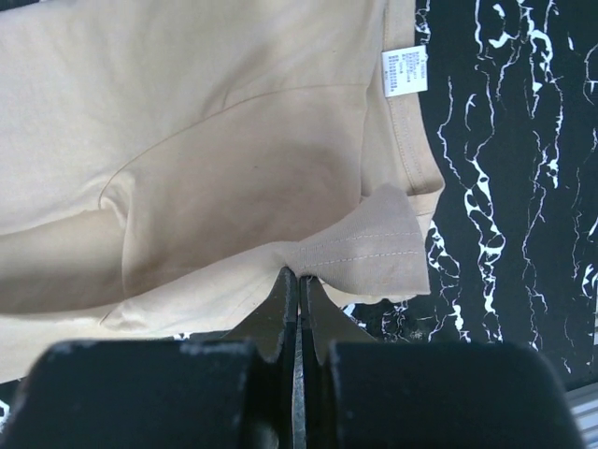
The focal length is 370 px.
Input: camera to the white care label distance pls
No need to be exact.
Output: roughly 261 millimetres
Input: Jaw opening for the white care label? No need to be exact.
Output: roughly 31 millimetres
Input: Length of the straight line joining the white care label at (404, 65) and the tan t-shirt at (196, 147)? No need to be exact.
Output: roughly 159 millimetres
